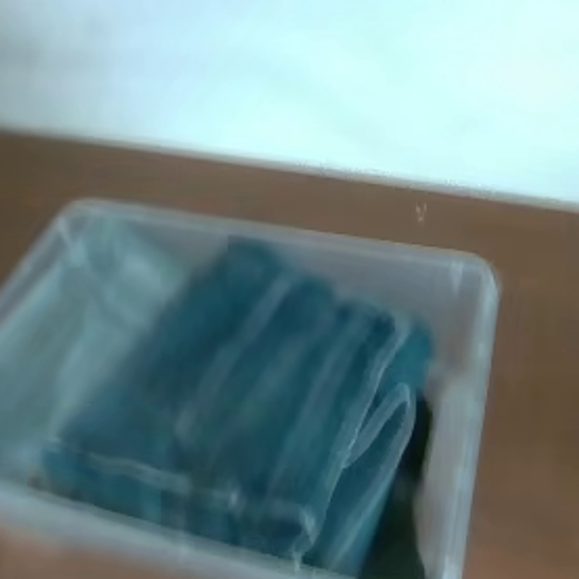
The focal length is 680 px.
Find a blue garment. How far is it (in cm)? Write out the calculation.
Location: (237, 442)
Edge pixels: (130, 357), (399, 458)
Size in the image = √((399 - 130)² + (458 - 357)²) = 287 px
Real size ≈ 21.2 cm
Distance from the camera = focal length · real size / size in the image = 680 · 21.2 / 287 = 50.2 cm
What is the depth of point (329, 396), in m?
0.486
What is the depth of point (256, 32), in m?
0.765
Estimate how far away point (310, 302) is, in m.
0.535
